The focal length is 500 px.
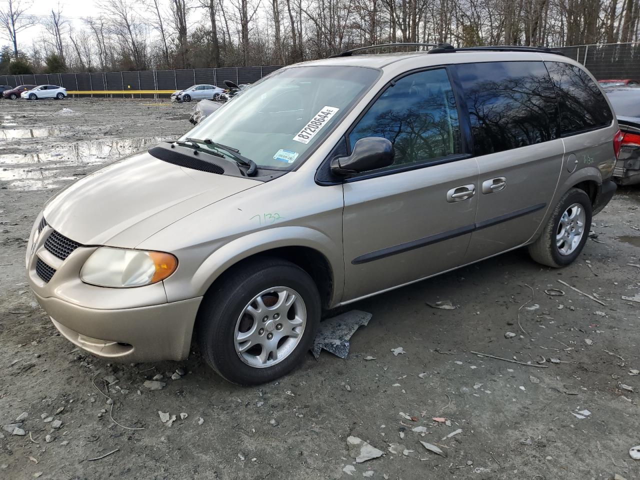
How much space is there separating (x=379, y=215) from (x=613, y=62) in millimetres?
24727

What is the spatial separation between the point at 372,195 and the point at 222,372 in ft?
4.53

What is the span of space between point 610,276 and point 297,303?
3.28 m

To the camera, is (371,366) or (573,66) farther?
(573,66)

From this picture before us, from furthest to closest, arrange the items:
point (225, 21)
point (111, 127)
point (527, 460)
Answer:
point (225, 21), point (111, 127), point (527, 460)

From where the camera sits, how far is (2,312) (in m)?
3.87

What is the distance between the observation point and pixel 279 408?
285 centimetres

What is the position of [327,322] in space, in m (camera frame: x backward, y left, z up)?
(-3.72, -0.05, -0.61)

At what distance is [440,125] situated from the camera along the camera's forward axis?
3.51 meters

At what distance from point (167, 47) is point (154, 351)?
193 feet

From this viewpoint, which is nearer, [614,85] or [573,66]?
[573,66]

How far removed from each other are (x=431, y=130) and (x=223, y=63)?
4894cm

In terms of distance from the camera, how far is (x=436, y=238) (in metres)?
3.54

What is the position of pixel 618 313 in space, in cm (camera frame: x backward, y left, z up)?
(-400, -239, -58)

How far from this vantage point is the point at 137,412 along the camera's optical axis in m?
2.77

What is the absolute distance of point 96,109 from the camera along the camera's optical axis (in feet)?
101

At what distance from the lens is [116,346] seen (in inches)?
105

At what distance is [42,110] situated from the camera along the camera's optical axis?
30.7 meters

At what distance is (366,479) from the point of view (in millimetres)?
2355

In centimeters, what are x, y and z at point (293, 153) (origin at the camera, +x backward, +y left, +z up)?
(-308, 16, 53)

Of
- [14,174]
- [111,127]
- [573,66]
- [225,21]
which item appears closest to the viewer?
[573,66]

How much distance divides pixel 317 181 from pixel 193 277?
916 mm

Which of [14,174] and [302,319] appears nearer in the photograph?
[302,319]
